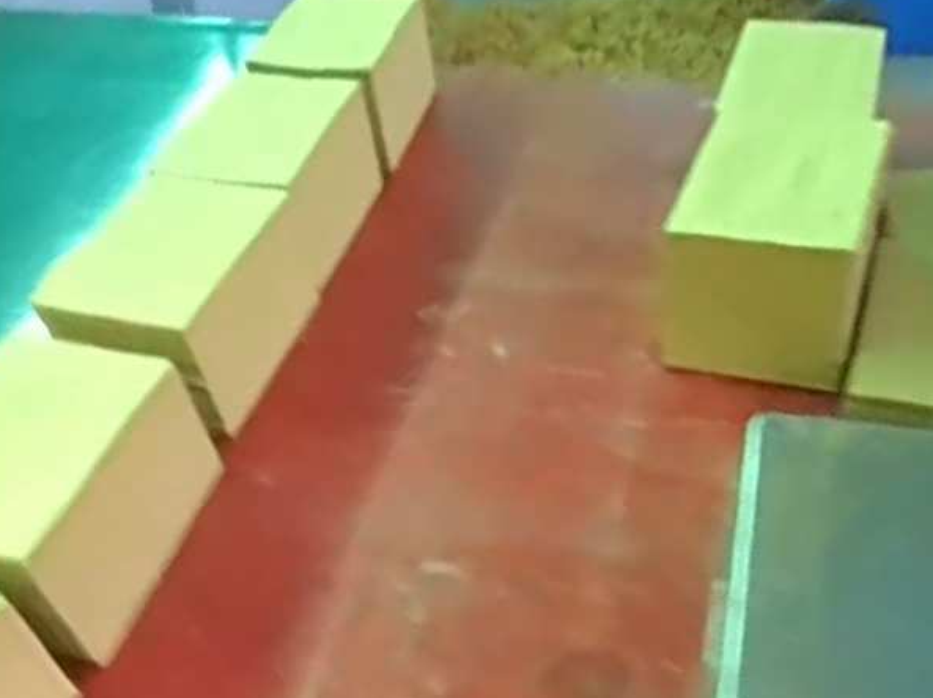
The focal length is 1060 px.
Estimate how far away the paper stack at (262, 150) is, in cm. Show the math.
Endpoints: (181, 128), (350, 246)
Real span ≈ 17.1 cm
Span in the image = √((350 - 181)² + (246 - 128)²) = 206 px
Depth = focal length · real span / span in the image = 1060 · 17.1 / 206 = 88.0 cm
